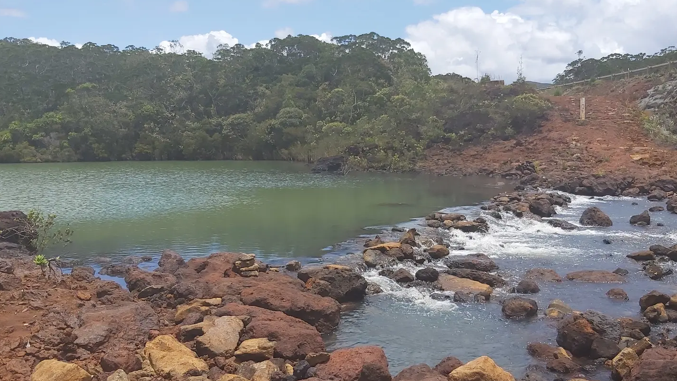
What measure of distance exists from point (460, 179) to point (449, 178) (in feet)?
3.82

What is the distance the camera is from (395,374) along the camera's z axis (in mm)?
8801

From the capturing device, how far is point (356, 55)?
6730 cm

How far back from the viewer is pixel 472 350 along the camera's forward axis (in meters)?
9.62

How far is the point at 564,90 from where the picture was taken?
207 feet

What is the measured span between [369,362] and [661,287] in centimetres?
824

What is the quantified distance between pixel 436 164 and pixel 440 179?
5299 millimetres

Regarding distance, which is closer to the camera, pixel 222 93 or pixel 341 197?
pixel 341 197

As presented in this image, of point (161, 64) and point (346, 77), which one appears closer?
point (346, 77)

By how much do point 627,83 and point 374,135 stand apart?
27318 mm

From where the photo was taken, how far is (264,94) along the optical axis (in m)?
67.4

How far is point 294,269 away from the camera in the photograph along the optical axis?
1516 cm

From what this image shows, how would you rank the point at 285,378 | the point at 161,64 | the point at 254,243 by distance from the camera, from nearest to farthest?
the point at 285,378
the point at 254,243
the point at 161,64

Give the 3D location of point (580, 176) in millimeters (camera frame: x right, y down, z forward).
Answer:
(13908, -827, 31076)

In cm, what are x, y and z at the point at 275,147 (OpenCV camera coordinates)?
(-674, -460, 6010)

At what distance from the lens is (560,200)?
991 inches

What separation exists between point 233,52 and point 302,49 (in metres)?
10.3

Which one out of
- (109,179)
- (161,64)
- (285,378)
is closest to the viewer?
(285,378)

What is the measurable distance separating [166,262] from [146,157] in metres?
52.9

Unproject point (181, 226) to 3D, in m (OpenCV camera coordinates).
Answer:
(-6.17, 1.44, 22.14)

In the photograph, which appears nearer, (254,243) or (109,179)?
(254,243)

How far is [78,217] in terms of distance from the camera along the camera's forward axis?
79.6ft

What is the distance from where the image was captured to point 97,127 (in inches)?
2533
